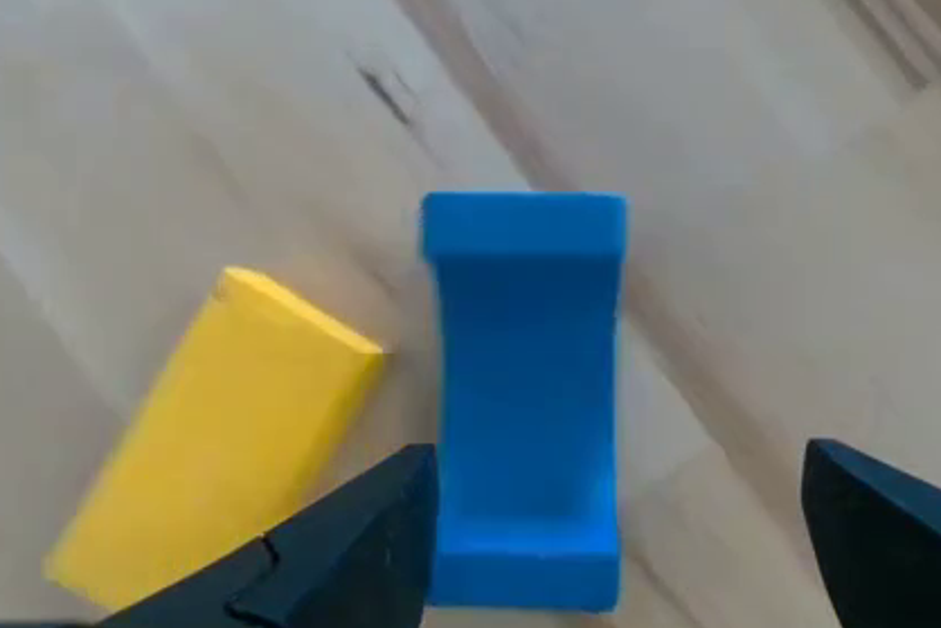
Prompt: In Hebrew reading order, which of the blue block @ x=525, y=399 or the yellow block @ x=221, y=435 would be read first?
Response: The blue block.

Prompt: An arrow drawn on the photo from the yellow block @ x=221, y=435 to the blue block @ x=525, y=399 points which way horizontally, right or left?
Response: Right.

